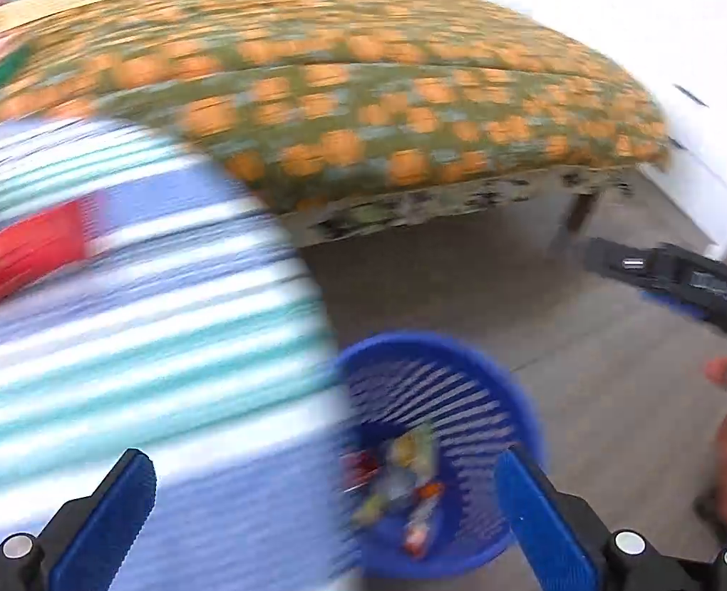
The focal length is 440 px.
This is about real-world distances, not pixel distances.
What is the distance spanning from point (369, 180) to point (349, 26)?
0.898 ft

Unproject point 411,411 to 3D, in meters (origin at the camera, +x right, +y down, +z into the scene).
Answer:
(0.064, 0.150, 0.551)

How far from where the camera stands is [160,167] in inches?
10.38

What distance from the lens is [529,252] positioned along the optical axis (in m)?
1.047

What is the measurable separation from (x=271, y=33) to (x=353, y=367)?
431mm

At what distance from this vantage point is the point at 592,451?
2.261 feet

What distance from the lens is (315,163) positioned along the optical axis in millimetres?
465

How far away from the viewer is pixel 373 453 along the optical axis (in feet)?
1.895

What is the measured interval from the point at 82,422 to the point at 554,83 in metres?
0.824

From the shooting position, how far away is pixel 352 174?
1.600 feet

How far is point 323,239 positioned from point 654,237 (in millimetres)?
1229

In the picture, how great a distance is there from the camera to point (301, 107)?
0.458 m

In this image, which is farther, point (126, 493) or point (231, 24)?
point (231, 24)

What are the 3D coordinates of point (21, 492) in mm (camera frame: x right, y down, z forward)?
(-125, 70, 111)

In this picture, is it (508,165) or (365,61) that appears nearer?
(365,61)

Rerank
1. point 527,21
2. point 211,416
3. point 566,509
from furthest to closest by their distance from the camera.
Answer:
point 527,21 > point 211,416 > point 566,509

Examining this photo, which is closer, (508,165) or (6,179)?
(6,179)

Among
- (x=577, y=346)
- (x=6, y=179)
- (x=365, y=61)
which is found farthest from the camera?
(x=577, y=346)

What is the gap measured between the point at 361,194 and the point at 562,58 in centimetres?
62.2

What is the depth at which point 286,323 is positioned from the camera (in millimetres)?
189

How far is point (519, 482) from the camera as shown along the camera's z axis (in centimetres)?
9.7

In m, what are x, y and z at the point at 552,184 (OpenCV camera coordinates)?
(0.415, -0.247, 0.873)

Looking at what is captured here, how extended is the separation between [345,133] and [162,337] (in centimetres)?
37.3
